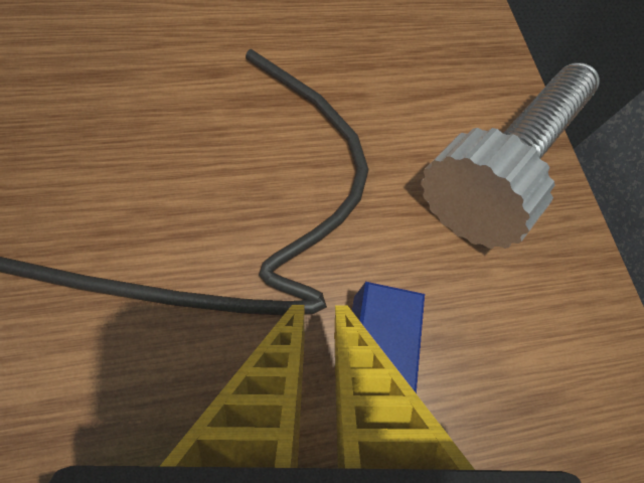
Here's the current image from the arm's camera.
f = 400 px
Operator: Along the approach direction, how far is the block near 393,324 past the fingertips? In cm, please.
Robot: Around 0.9 cm.
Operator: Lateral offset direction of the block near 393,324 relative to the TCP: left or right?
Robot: Right.
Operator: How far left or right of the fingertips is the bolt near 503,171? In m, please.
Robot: 0.066 m right.
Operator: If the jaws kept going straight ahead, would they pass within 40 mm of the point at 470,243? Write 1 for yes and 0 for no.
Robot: 0
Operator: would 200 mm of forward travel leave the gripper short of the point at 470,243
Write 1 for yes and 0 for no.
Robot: 0
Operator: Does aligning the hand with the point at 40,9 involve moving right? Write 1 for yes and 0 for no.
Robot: 0
